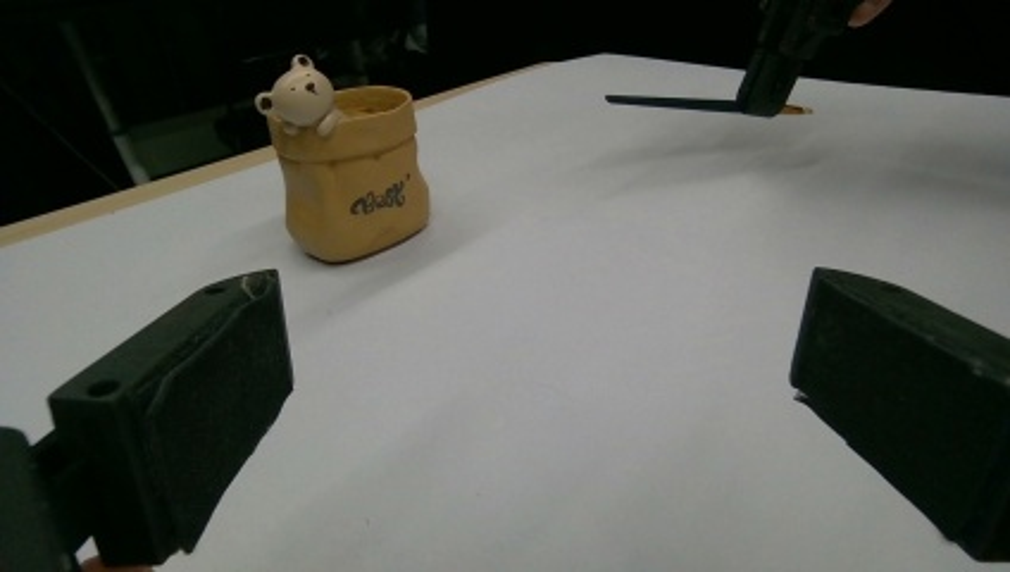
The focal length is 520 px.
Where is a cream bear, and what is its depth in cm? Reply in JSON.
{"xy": [298, 94], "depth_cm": 23.4}
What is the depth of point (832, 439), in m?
0.179
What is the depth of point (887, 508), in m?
0.158
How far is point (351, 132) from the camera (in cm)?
25.7
